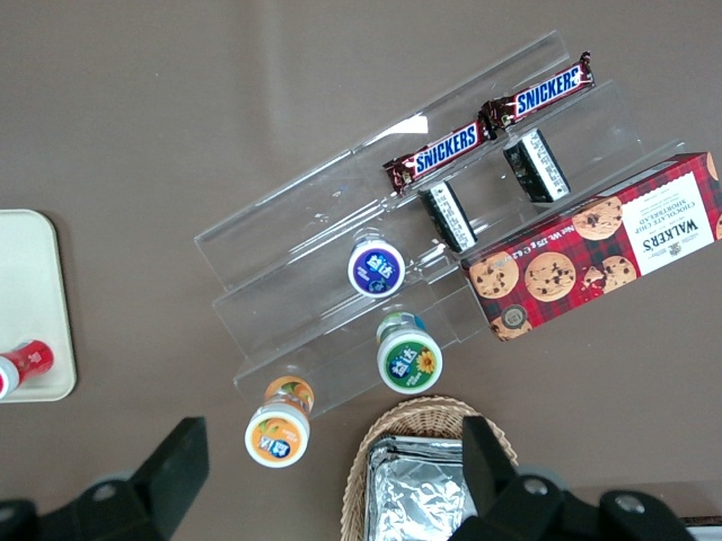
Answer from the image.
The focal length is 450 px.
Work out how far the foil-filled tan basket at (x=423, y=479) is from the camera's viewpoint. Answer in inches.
It's 22.1 in away.
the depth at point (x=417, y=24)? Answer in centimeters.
53.6 cm or so.
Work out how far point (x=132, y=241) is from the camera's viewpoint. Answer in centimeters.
Its depth is about 57.2 cm.
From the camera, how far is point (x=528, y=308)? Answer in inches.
I'd say 16.6 in.
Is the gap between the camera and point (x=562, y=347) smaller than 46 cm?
no
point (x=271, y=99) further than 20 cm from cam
yes
